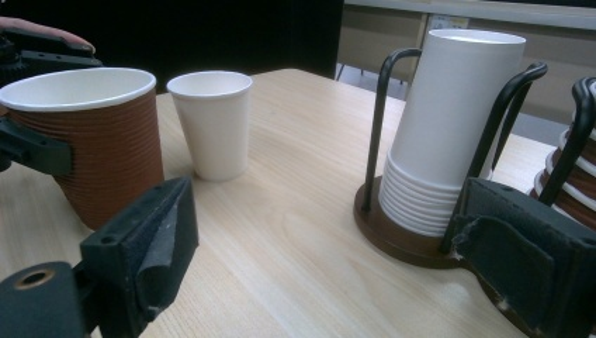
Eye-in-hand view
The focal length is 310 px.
So how far away from us is the surface at (390, 252) in this picture? Tell me briefly.
8.7 inches from the camera.
Checking: how far is the surface at (40, 54) from my camera right now? Answer in a sentence.
It's roughly 9.4 inches from the lens.
Hey, which is nearer the camera, the surface at (305, 62) or the surface at (62, 80)? Answer in a sentence.
The surface at (62, 80) is in front.
Determine whether the surface at (146, 37) is positioned farther from the camera than the surface at (411, 218). True or false?
true
